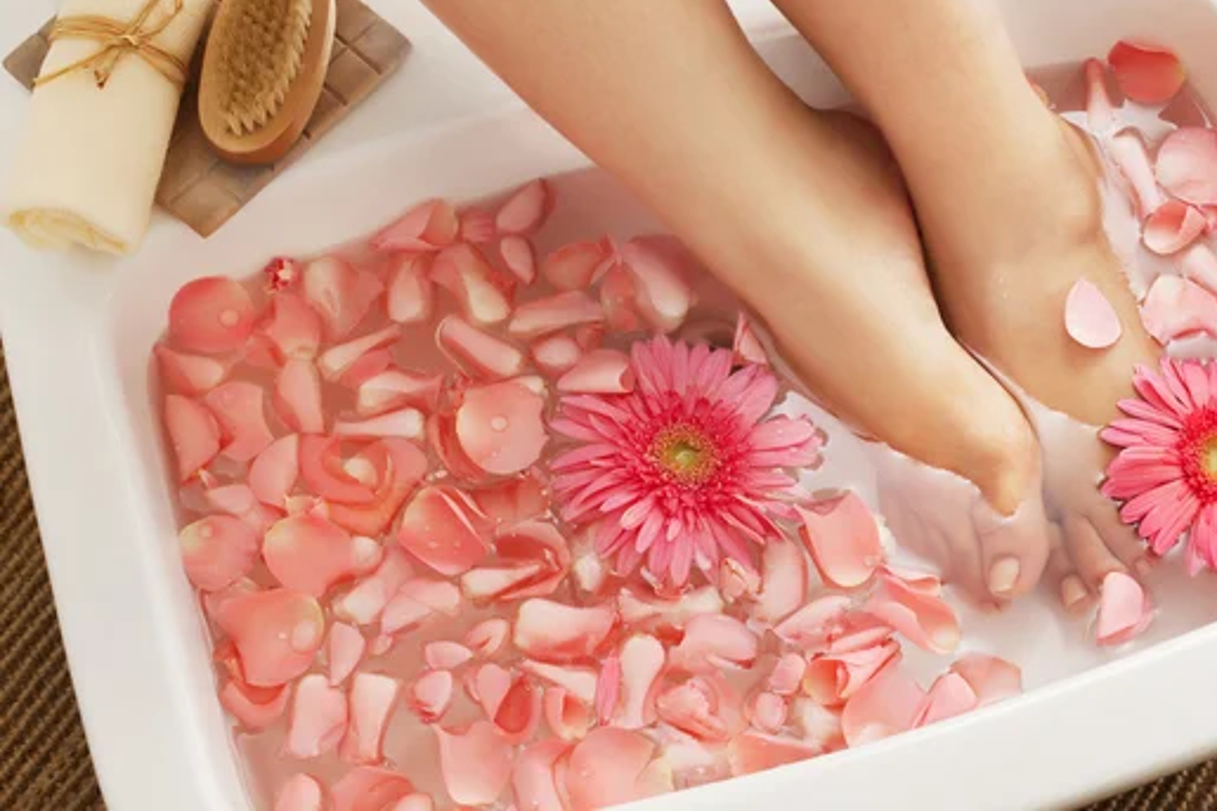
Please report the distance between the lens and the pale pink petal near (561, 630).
approx. 100.7 cm
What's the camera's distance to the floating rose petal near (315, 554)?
approx. 101.3 cm
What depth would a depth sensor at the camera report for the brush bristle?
approx. 102.0 cm
